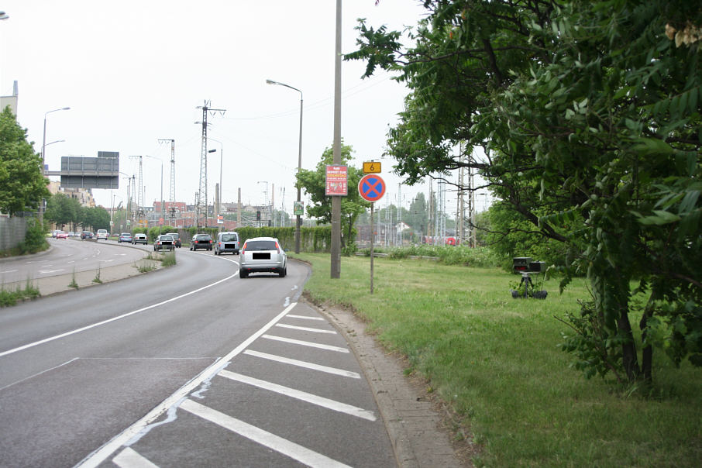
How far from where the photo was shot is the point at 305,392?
6.34 m

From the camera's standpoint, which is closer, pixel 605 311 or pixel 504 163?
pixel 605 311

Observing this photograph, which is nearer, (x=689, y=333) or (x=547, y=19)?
(x=689, y=333)

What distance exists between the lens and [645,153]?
2.43 meters

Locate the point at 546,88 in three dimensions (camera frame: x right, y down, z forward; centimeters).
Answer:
(113, -84, 341)

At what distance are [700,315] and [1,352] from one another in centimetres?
874

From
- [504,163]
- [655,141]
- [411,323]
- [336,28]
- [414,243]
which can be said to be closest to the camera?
[655,141]

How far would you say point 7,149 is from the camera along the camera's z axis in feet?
141

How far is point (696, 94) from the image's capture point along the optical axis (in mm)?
2355

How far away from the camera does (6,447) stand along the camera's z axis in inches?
176

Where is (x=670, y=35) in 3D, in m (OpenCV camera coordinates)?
(1.34, -0.83, 2.47)

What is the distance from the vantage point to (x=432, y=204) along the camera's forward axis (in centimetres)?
6744

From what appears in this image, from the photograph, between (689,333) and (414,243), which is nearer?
(689,333)

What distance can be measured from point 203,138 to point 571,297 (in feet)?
177

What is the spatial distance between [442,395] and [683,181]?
3757 mm

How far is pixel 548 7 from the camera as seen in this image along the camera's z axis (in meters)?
5.11

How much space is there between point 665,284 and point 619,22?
198 cm

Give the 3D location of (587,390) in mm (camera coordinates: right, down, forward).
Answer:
(2243, 1480, 5613)

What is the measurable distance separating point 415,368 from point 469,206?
29.1m

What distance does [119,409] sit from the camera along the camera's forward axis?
557 cm

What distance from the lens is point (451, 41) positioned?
574 centimetres

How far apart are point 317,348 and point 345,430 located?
400 centimetres

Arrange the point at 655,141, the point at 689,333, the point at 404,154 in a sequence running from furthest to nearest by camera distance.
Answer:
the point at 404,154 > the point at 689,333 > the point at 655,141
